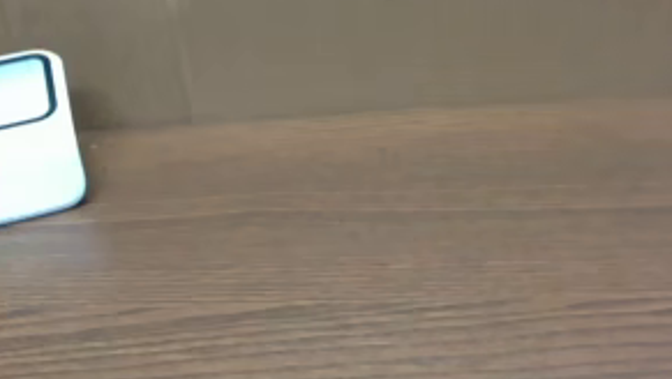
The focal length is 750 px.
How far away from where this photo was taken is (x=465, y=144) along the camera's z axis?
1.838 ft

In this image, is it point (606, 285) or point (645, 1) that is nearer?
point (606, 285)

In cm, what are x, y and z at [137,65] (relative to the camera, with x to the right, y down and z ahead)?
(-17.1, -10.6, 62.6)

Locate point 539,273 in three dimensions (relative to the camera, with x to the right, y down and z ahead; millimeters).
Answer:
(108, 45, 419)

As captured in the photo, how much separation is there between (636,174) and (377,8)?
22.4 cm

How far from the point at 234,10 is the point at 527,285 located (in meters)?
0.325

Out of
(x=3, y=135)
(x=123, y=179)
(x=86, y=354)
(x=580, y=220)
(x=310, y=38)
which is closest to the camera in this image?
(x=86, y=354)

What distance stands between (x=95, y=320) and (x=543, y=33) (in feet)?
1.290

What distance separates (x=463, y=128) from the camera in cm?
58.4

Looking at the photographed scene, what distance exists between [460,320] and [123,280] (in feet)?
0.647

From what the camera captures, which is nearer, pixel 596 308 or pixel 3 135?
pixel 596 308

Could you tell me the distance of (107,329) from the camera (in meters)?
0.404

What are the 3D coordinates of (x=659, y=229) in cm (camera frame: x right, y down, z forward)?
(18.1, 2.2, 44.5)

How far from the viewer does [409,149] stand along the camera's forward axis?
56.1 cm

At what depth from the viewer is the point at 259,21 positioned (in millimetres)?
599

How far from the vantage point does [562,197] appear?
484 mm

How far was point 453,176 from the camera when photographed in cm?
52.0

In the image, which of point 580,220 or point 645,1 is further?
point 645,1

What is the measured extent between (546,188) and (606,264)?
87 mm

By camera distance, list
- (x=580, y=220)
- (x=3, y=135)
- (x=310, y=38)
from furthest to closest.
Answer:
(x=310, y=38) → (x=3, y=135) → (x=580, y=220)

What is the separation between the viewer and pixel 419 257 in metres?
0.441

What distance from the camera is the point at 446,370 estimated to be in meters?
0.360

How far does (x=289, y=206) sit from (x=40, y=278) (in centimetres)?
16.7
